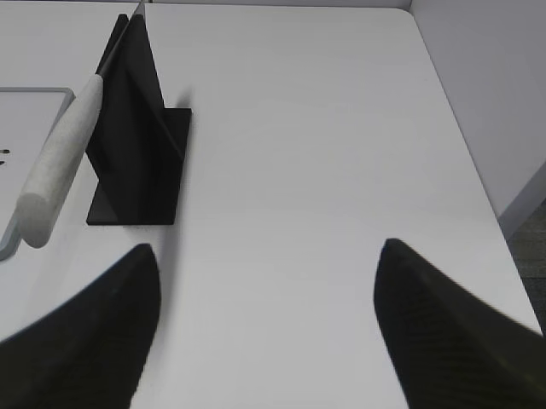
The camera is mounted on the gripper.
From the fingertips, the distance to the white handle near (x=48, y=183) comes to 15.8 centimetres.
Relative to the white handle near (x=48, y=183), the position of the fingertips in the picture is lower.
